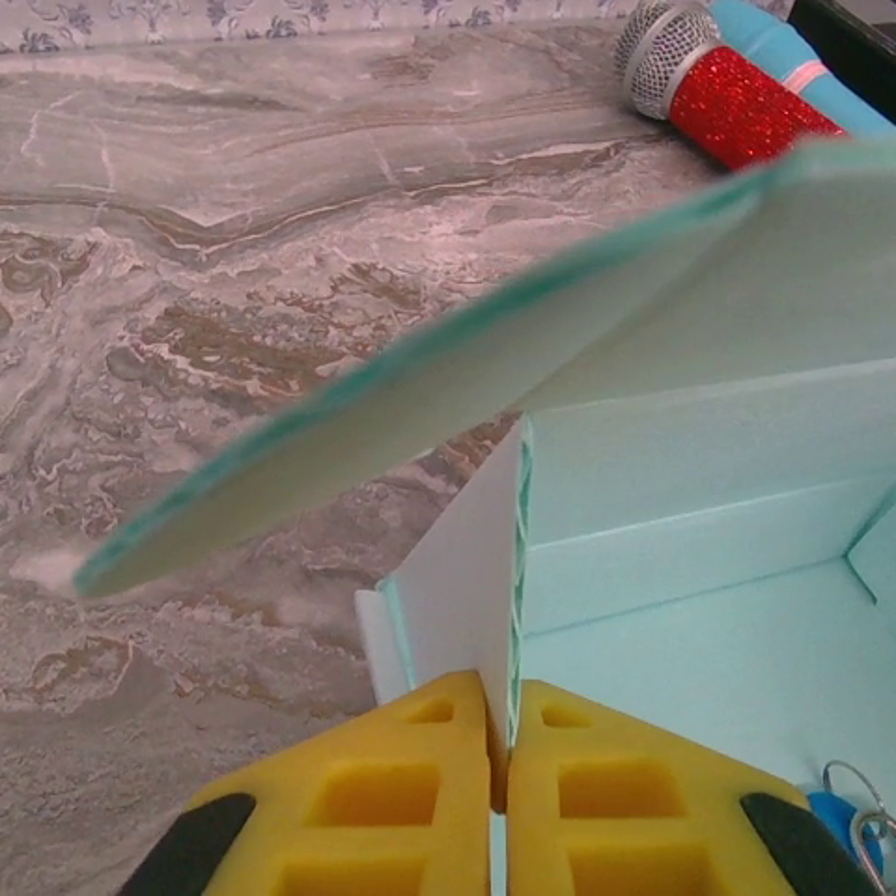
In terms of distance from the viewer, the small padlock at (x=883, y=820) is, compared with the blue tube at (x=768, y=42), closer.
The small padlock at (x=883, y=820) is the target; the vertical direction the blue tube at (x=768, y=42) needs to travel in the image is down.
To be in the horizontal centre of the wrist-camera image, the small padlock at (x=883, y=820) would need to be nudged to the left.
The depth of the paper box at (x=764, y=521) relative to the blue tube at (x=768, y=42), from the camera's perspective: closer.
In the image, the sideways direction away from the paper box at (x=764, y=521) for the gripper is left.
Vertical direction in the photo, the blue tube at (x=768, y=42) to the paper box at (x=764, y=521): down.
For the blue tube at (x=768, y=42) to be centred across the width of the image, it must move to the left.
